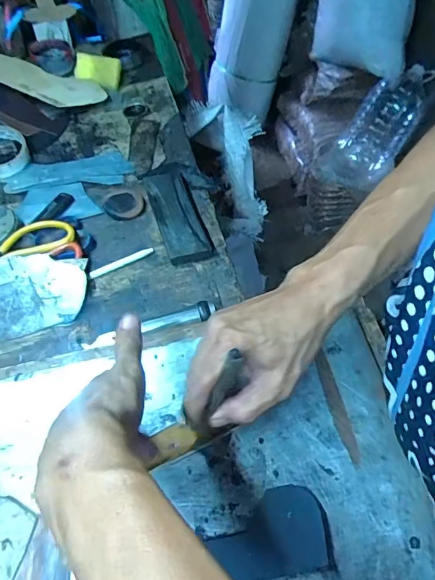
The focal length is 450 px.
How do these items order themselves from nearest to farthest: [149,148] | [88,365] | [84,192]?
1. [88,365]
2. [84,192]
3. [149,148]

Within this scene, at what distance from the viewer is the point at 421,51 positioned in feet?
5.07

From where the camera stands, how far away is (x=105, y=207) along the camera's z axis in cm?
59.6

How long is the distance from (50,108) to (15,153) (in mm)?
114

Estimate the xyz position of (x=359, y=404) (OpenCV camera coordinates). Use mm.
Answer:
(125, 100, 406)

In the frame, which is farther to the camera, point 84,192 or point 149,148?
point 149,148

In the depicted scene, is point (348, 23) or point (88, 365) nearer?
point (88, 365)

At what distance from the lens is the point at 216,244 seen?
1.850 ft

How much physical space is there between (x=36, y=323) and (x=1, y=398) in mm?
97

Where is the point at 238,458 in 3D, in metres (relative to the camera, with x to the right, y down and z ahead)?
(0.018, 0.142, 0.390)

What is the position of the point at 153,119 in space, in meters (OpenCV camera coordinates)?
(-0.108, -0.288, 0.751)

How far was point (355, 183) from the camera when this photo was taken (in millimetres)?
1620

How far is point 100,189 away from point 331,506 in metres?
0.48

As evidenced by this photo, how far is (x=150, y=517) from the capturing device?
191 mm

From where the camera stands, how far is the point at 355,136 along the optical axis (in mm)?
1549

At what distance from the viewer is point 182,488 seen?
0.38 metres

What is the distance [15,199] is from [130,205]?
0.573ft

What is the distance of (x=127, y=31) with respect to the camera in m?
1.02

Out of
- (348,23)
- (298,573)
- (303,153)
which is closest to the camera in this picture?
(298,573)

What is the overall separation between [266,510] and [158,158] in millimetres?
513

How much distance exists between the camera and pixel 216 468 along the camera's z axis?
38.6 cm

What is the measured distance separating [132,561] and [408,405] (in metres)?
0.23

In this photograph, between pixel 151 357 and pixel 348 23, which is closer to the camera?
pixel 151 357
